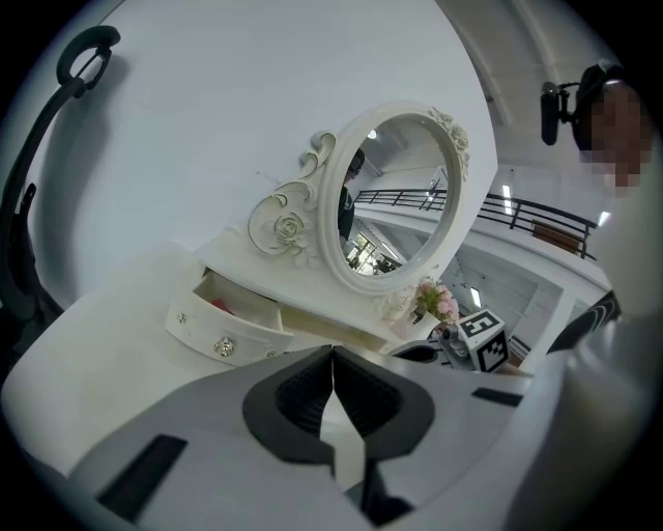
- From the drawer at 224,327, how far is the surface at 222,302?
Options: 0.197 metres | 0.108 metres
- 0.108 metres
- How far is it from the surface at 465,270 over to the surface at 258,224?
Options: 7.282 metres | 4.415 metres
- 4.415 metres
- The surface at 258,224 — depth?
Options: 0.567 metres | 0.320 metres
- 0.320 metres
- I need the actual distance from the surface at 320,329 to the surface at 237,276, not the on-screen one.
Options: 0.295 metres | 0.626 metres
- 0.295 metres
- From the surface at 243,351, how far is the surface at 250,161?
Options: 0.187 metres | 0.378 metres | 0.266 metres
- 0.378 metres
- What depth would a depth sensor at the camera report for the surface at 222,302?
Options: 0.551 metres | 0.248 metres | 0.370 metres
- 0.248 metres
